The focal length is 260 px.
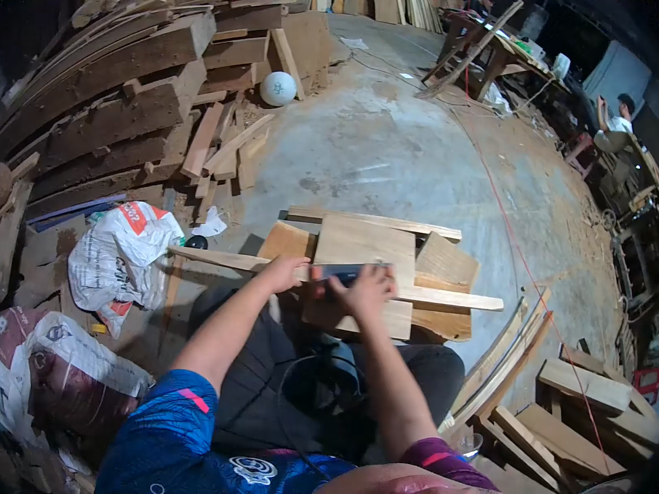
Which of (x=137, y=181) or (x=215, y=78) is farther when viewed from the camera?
(x=215, y=78)

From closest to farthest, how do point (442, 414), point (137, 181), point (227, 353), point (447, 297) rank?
point (227, 353), point (442, 414), point (447, 297), point (137, 181)

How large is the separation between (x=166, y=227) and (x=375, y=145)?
35.87 inches

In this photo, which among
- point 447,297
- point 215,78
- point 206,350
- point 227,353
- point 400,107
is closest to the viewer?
point 206,350

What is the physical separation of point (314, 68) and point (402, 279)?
3.912ft

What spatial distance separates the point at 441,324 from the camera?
67.7 centimetres

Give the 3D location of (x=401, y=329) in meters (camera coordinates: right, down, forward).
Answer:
(0.191, 0.218, 0.631)

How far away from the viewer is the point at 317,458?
25.1 cm

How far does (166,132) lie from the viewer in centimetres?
61.3

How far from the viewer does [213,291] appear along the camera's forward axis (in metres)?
0.500

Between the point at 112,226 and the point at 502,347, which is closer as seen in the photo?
the point at 112,226

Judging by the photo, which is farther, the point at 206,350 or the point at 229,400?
the point at 229,400

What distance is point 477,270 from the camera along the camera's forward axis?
30.97 inches

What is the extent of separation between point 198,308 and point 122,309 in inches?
16.26

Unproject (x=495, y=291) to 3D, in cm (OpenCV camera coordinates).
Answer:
(69.5, 18.1, 88.4)

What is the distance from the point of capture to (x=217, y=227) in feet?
2.662

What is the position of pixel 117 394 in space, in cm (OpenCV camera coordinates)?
(-60.6, 42.7, 44.2)

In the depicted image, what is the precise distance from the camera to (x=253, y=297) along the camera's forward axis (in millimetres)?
457

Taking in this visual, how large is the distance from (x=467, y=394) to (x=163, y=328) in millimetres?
1048

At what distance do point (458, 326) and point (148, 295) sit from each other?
0.966 metres

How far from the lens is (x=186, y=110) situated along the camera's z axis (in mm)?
590

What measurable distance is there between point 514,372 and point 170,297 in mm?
1291

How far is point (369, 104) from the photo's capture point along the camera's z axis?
4.046 ft
